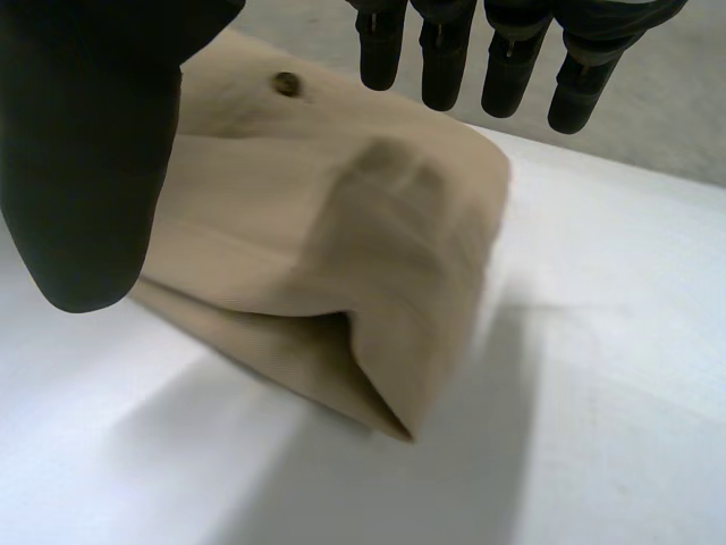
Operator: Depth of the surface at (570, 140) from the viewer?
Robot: It's roughly 65.6 cm from the lens.
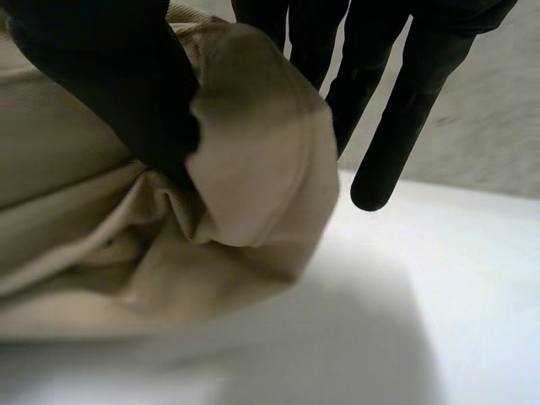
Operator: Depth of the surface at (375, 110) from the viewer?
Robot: It's roughly 56.8 cm from the lens.
